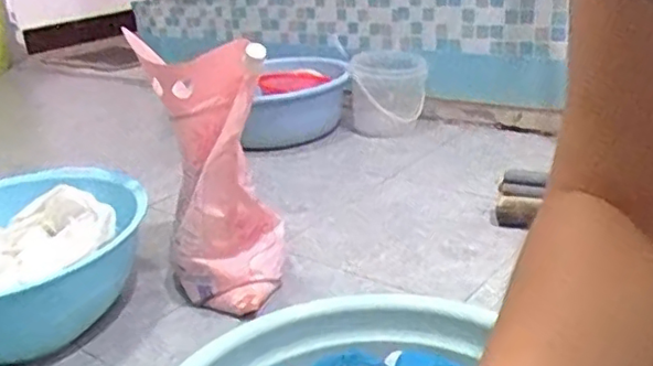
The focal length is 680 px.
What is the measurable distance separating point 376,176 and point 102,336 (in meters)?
0.566

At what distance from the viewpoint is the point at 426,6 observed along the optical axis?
1.383 m

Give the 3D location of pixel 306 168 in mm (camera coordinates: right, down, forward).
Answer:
(-39, -29, 1318)

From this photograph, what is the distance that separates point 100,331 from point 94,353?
44mm

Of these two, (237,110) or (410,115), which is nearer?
(237,110)

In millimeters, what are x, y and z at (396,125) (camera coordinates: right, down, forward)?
(152, -126, 1484)

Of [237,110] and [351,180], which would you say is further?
[351,180]

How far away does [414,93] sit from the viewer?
1412 mm

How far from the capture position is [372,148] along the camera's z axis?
1395mm

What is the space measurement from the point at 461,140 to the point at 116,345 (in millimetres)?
794

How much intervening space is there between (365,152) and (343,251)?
17.53 inches

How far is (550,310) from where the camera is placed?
0.268 metres

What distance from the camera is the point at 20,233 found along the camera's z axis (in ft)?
3.067

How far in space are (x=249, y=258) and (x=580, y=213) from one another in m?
0.602

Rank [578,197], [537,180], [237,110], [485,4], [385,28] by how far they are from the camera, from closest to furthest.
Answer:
[578,197] → [237,110] → [537,180] → [485,4] → [385,28]

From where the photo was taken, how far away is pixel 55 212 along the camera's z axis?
937 millimetres

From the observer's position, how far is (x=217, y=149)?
773mm

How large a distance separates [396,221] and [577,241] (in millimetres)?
755

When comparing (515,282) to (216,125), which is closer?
(515,282)

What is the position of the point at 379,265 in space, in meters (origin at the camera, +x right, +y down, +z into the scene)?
(0.071, 0.109, 0.909)

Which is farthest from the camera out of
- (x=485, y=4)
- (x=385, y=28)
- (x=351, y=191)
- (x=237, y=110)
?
(x=385, y=28)

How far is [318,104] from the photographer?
1.399 meters

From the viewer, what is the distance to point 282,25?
1619 mm
